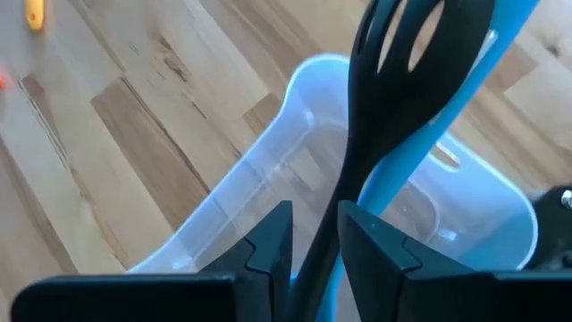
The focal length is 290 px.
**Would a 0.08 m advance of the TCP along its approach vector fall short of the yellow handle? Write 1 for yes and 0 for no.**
1

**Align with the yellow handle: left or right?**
Left, that's it.

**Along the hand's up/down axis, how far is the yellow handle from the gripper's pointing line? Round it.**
That's 0.08 m up, gripper frame.

